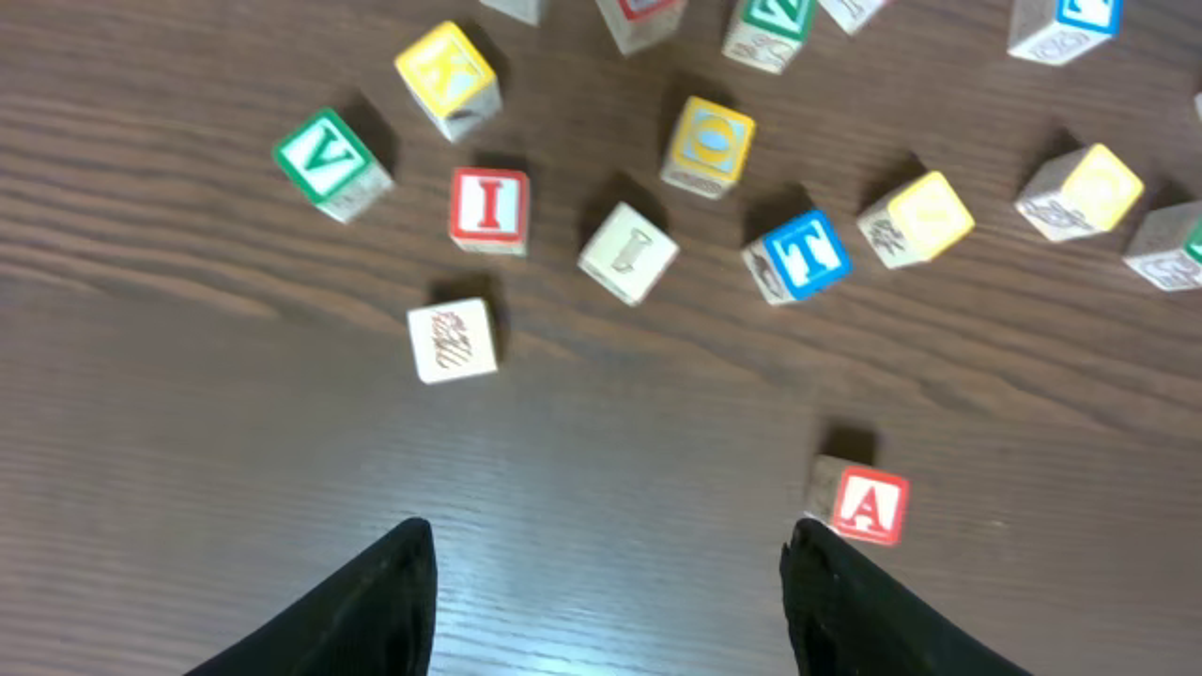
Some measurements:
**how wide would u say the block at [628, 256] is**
Approximately 0.032 m

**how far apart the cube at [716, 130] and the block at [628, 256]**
Approximately 0.066 m

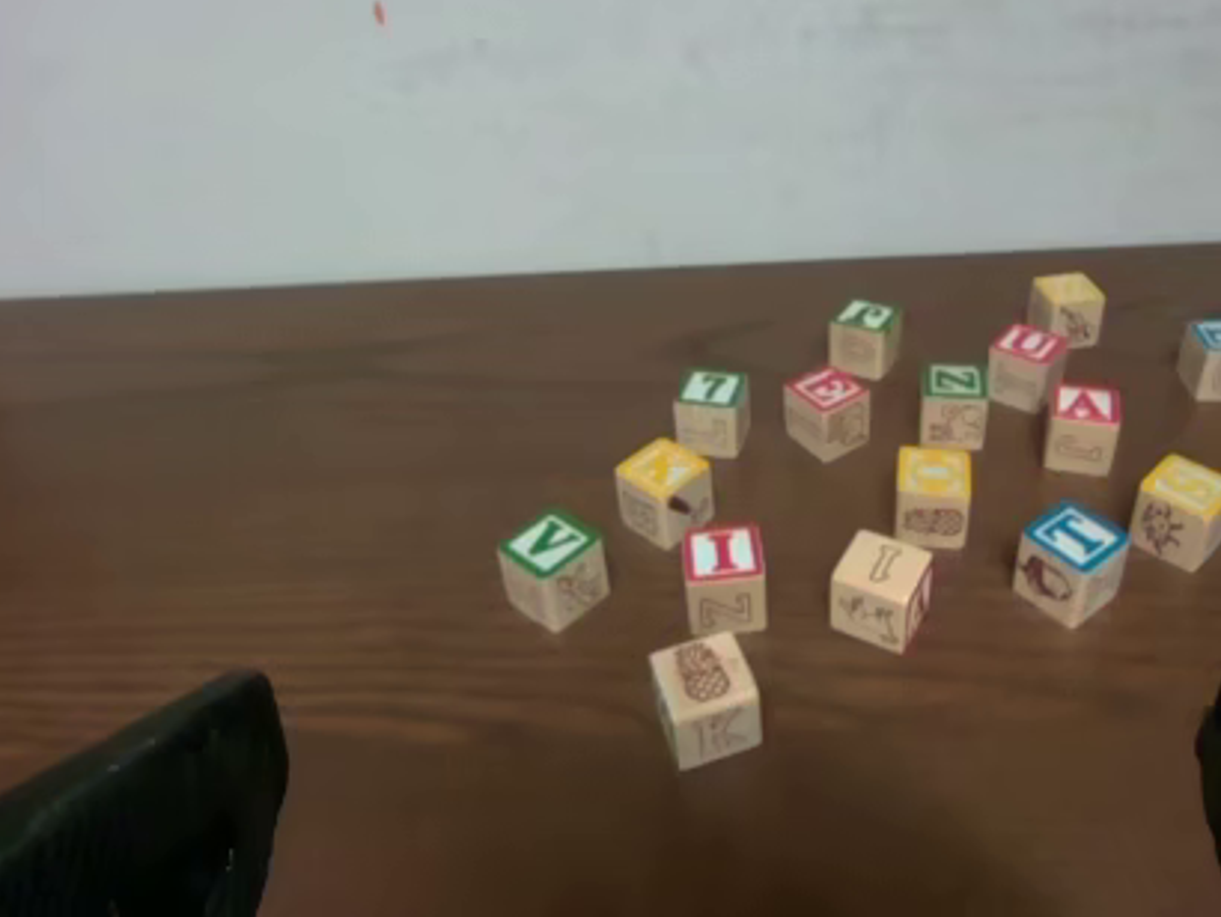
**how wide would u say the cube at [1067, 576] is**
Approximately 0.039 m

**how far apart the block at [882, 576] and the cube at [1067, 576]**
Approximately 0.069 m

